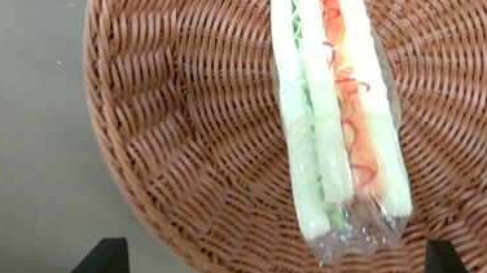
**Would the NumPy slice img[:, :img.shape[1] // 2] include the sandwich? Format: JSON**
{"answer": "no"}

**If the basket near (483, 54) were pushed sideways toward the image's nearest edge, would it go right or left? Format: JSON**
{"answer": "right"}

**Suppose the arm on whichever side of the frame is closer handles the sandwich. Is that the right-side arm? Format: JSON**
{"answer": "yes"}

